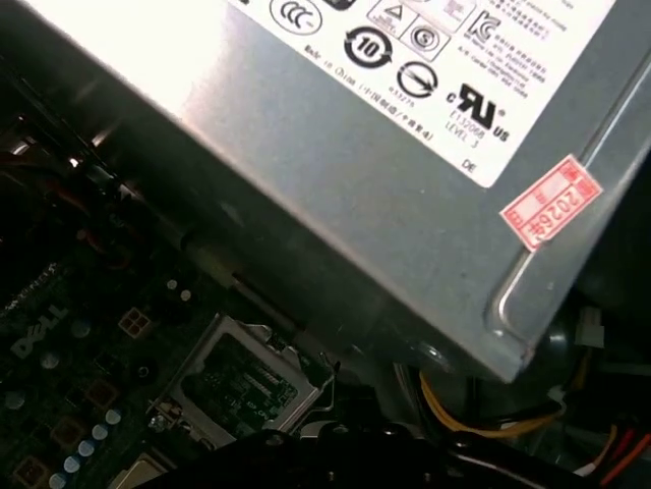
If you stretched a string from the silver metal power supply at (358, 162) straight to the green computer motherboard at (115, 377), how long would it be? 16.5 centimetres
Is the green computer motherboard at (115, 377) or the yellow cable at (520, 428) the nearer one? The yellow cable
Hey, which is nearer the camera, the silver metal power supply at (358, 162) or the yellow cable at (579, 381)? The silver metal power supply
